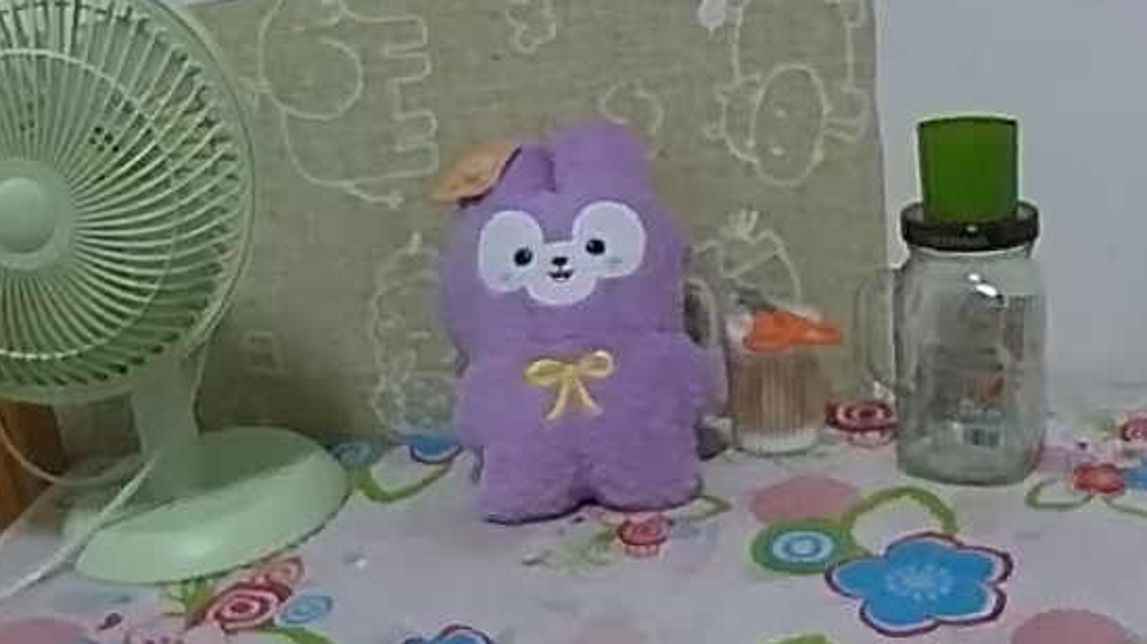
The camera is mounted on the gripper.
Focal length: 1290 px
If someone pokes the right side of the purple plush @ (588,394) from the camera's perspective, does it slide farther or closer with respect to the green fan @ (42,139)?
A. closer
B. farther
A.
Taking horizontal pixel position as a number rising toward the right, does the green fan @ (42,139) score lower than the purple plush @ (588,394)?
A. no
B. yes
B.
